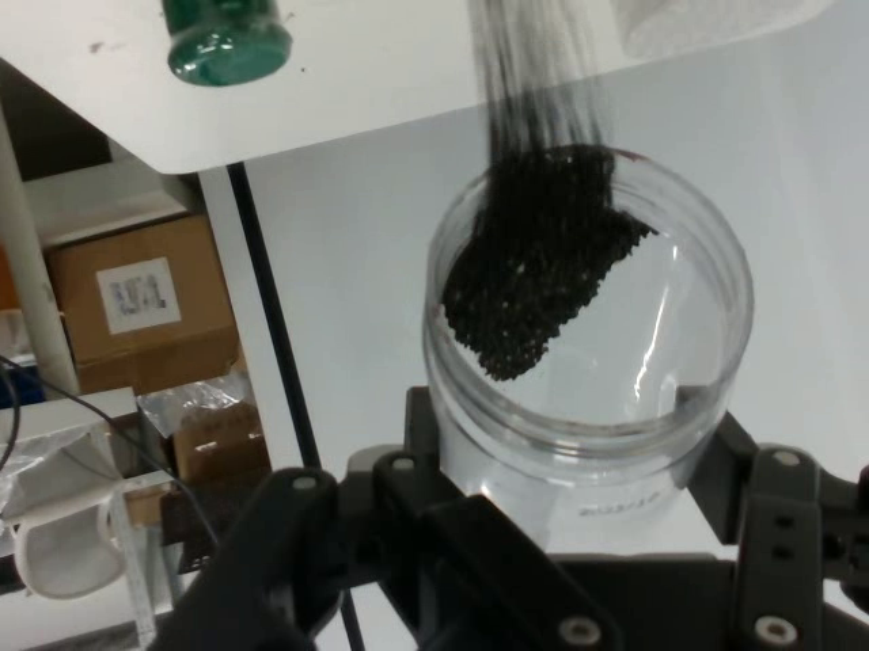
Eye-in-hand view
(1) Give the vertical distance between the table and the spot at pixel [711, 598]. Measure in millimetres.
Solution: about 248 mm
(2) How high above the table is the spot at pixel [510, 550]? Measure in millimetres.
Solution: about 236 mm
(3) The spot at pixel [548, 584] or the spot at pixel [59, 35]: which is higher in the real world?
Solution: the spot at pixel [548, 584]
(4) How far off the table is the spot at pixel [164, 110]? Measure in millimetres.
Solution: about 0 mm
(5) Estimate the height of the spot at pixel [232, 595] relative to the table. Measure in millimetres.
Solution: about 232 mm
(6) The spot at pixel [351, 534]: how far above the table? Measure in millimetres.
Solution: about 234 mm
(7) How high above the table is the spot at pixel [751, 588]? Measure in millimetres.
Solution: about 246 mm
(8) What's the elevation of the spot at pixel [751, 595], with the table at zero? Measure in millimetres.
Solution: about 246 mm
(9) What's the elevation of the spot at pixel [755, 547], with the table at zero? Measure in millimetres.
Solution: about 244 mm
